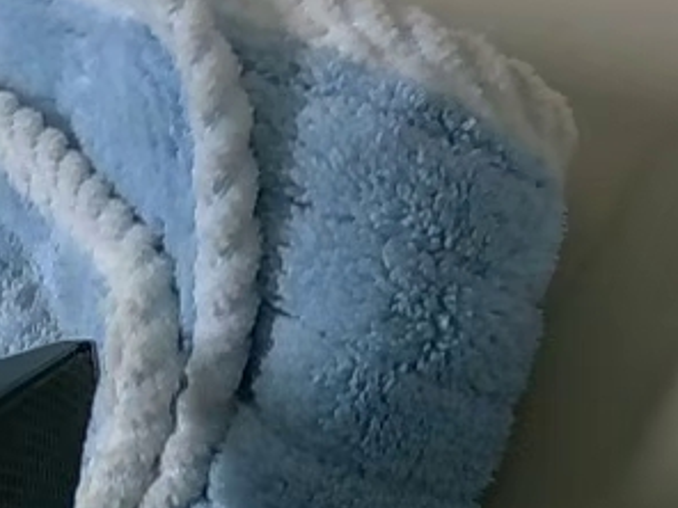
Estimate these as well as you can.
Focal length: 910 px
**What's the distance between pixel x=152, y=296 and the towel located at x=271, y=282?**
0.017 metres.

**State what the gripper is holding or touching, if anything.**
No clear grip is visible, though a dark part at the lower left, probably the gripper's, overlaps the fluffy blue cloth and may be touching it.

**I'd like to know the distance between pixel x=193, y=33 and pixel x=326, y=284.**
0.035 metres.

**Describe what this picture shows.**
A fluffy light blue cloth with thick white edging lies in folds against a plain grey-beige surface, with part of a dark object showing at the lower left.

